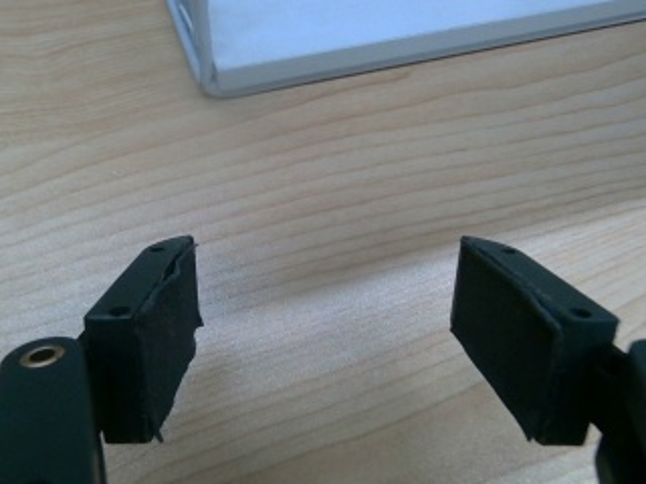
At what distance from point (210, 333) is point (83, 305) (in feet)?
0.12

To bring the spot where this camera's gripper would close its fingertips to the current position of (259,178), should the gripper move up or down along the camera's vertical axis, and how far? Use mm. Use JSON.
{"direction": "up", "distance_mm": 29}

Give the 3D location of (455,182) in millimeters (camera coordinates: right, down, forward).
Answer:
(46, -21, 158)

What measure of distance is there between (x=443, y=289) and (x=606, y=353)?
2.61 inches

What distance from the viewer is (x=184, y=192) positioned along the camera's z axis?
14.1 centimetres

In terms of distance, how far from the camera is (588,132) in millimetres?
180

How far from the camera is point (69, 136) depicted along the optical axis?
146 millimetres

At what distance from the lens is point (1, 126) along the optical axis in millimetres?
144

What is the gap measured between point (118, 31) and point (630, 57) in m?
0.23

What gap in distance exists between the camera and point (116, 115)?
0.15 m

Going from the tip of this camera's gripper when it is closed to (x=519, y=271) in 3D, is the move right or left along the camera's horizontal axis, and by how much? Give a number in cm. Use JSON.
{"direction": "right", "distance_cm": 3.7}

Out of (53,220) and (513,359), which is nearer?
(513,359)

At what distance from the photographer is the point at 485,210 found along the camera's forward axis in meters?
0.15

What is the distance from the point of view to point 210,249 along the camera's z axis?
0.432 feet

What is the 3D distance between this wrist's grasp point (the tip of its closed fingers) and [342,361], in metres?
0.03

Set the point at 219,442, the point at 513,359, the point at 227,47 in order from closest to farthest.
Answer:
the point at 513,359, the point at 219,442, the point at 227,47

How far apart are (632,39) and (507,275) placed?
19.9 cm

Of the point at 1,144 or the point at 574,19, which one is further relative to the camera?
the point at 574,19

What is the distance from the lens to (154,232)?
0.433 feet

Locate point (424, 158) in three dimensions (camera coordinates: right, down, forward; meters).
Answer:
(0.036, -0.030, 0.162)

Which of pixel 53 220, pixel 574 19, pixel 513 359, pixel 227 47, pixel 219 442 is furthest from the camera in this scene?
pixel 574 19

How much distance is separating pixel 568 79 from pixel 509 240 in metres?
0.09

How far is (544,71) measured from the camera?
0.20m

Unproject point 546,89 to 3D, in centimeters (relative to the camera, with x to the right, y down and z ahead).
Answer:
(9.2, -6.3, 19.0)

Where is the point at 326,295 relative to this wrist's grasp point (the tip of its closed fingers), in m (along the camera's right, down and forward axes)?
(0.002, 0.008, 0.016)

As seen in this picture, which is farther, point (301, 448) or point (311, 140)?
point (311, 140)
